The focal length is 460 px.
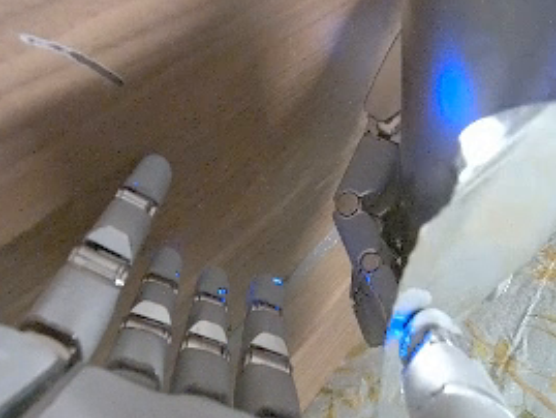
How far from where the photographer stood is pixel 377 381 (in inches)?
22.61

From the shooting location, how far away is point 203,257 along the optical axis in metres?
0.240

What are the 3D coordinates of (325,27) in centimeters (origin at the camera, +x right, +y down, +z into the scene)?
(2.3, -8.5, 25.9)

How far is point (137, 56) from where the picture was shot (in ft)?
0.533

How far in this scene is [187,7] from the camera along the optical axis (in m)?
0.175

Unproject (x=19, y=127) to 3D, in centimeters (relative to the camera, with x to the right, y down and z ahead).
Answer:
(-7.6, -2.2, 13.4)

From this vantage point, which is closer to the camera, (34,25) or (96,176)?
(34,25)

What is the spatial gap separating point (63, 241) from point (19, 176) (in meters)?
0.029

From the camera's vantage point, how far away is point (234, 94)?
215 millimetres

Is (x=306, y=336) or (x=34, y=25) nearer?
(x=34, y=25)

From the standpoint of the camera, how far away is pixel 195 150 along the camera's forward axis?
20.5 centimetres

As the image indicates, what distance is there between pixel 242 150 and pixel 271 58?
4.1 cm

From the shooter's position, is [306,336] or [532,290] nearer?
[306,336]

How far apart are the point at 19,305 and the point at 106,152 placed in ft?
0.192

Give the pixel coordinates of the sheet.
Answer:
[544, 50]

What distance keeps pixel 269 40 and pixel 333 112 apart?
0.094 m

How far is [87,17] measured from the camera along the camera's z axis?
14.3 centimetres

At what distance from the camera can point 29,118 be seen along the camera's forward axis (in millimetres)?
136
